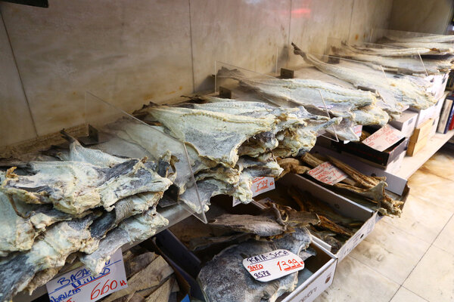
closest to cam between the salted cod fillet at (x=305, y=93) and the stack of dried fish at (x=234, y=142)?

Closer: the stack of dried fish

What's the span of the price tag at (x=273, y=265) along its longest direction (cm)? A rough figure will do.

Best guess, 15 centimeters.

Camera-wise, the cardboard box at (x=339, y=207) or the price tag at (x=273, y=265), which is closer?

It's the price tag.

